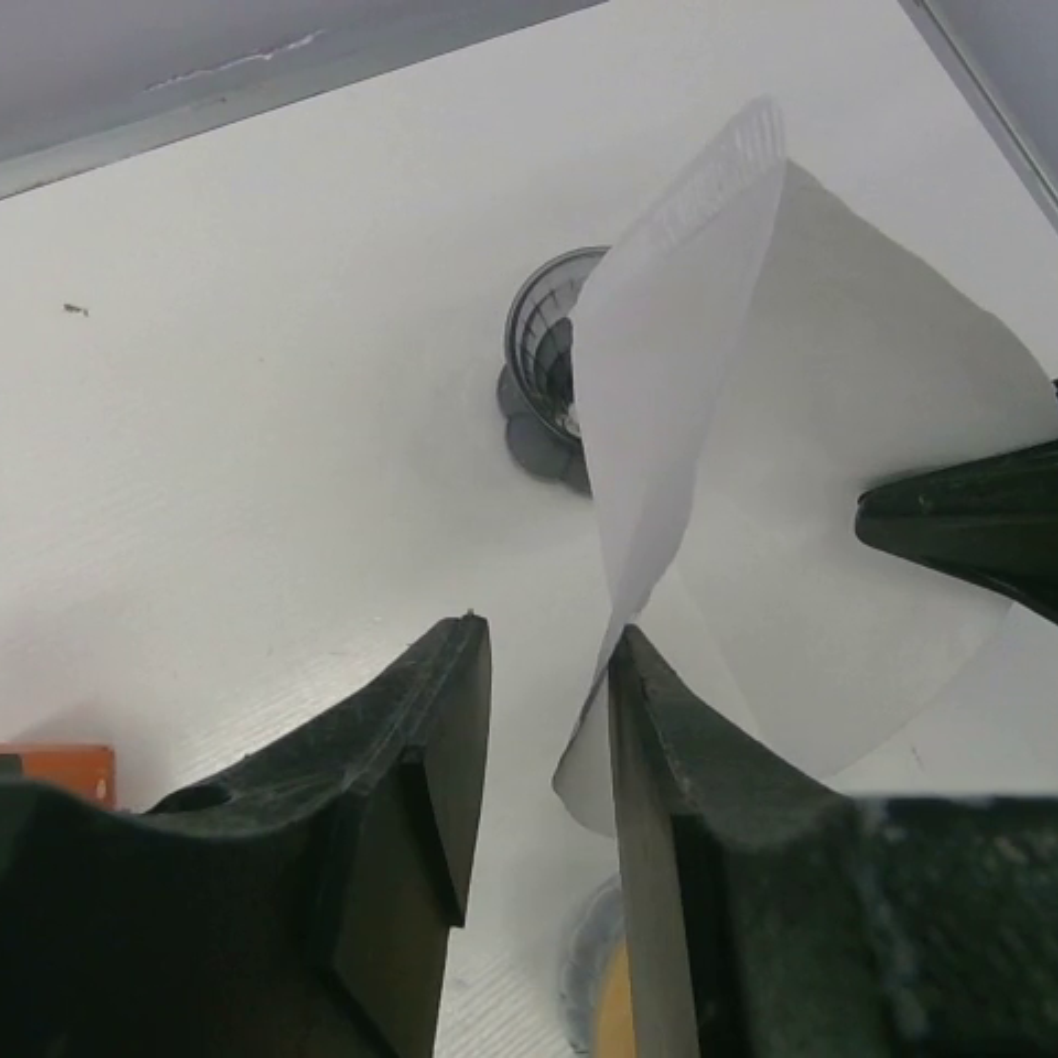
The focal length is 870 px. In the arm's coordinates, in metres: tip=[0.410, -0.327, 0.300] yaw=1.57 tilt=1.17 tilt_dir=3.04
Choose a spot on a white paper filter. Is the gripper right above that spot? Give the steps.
White paper filter: at (829, 364)
Spot straight below the gripper: (440, 725)
Error right in the image ≈ 0.038 m
Error up in the image ≈ 0.037 m
Image right, in the arm's axes = (cos(yaw), sin(yaw)) = (cos(1.57), sin(1.57)) = (0.001, 1.000)
Image up, in the arm's axes = (-sin(yaw), cos(yaw)) = (-1.000, 0.001)
Move = error right × image right + error up × image up = 0.038 × (0.001, 1.000) + 0.037 × (-1.000, 0.001) = (-0.037, 0.038) m
Goal = tip + move = (0.410, -0.327) + (-0.037, 0.038) = (0.373, -0.289) m
Distance to move = √((-0.037)² + 0.038²) = 0.053 m
Lined up (within 0.02 m)? 0.053 ≥ 0.02, so no
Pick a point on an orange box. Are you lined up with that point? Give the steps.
Orange box: at (84, 770)
Spot straight below the gripper: (440, 725)
Error right in the image ≈ -0.146 m
Error up in the image ≈ -0.023 m
Image right, in the arm's axes = (cos(yaw), sin(yaw)) = (cos(1.57), sin(1.57)) = (0.001, 1.000)
Image up, in the arm's axes = (-sin(yaw), cos(yaw)) = (-1.000, 0.001)
Move = error right × image right + error up × image up = -0.146 × (0.001, 1.000) + (-0.023) × (-1.000, 0.001) = (0.023, -0.146) m
Goal = tip + move = (0.410, -0.327) + (0.023, -0.146) = (0.433, -0.473) m
Distance to move = √(0.023² + (-0.146)²) = 0.148 m
Lined up (within 0.02 m)? 0.148 ≥ 0.02, so no
